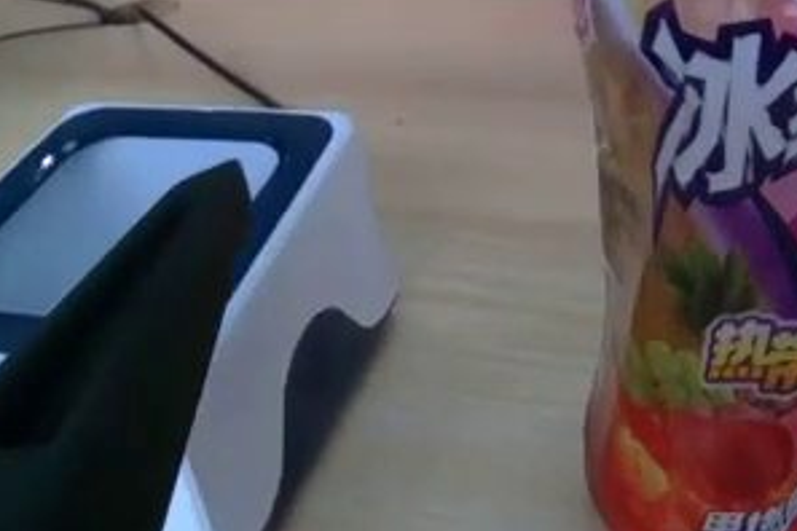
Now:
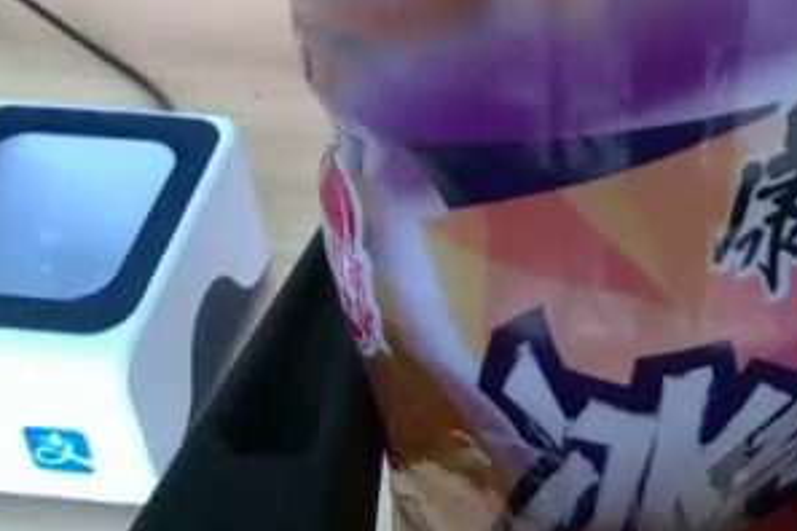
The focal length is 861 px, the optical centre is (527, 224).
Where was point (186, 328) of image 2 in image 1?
[279, 368]
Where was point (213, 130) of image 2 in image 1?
[326, 125]
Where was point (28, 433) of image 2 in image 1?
hidden
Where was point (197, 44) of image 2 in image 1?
[339, 73]
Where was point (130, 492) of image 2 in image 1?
out of view
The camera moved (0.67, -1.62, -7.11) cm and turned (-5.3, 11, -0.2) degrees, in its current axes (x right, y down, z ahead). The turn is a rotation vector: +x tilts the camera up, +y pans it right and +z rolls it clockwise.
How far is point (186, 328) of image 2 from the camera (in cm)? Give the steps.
Same point in image 1: (279, 368)
Lens distortion: small
Corrected for the turn = (279, 368) rotated by (5.3, -11, 0.2) degrees = (91, 294)
Shift in x = 91 - 186 = -95 px
Pixels from centre = 91 - 527 = -436 px
Depth = (focal length × move right - pixels from centre × move ahead) / shift = (861 × 0.67 - (-436) × (-7.11)) / (-95) = (576.87 - 3099.96) / (-95) = -2523.09 / (-95) = 26.6 cm
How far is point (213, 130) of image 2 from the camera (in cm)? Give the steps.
Same point in image 1: (326, 125)
Lens distortion: small
Corrected for the turn = (326, 125) rotated by (5.3, -11, 0.2) degrees = (137, 32)
Shift in y = 32 - 130 = -98 px
Pixels from centre = 32 - 224 = -192 px
Depth = (focal length × move down - pixels from centre × move ahead) / shift = (861 × (-1.62) - (-192) × (-7.11)) / (-98) = (-1394.82 - 1365.12) / (-98) = -2759.94 / (-98) = 28.2 cm
